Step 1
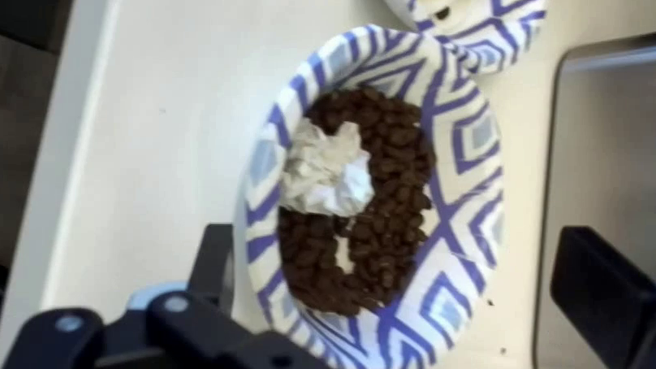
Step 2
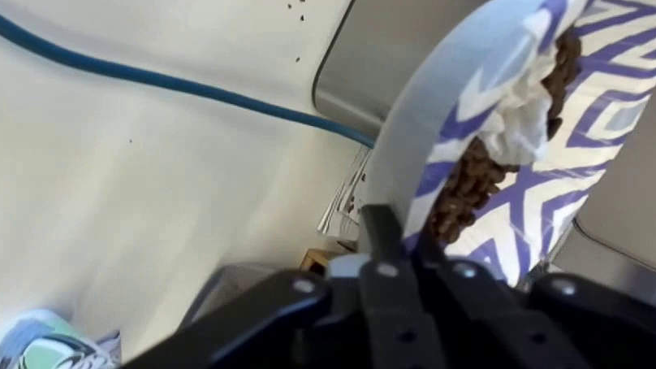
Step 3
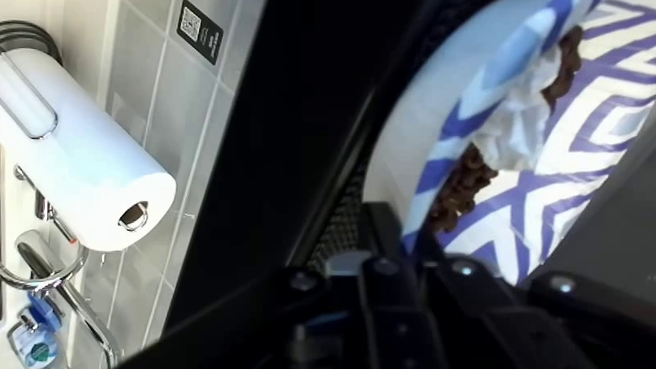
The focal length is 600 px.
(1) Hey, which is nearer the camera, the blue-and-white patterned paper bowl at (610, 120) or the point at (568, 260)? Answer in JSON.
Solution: {"estimate": "blue-and-white patterned paper bowl at (610, 120)"}
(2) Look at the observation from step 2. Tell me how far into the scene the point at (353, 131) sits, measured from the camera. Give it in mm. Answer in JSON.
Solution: {"estimate_mm": 553}
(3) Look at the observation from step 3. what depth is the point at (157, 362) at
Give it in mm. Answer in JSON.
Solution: {"estimate_mm": 95}
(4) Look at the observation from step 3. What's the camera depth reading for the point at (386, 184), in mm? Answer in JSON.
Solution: {"estimate_mm": 164}
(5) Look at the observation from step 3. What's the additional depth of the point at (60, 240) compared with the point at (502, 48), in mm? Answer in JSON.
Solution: {"estimate_mm": 940}
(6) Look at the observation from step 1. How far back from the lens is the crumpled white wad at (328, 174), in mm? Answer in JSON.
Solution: {"estimate_mm": 250}
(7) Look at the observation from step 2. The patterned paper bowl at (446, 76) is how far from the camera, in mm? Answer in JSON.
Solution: {"estimate_mm": 156}
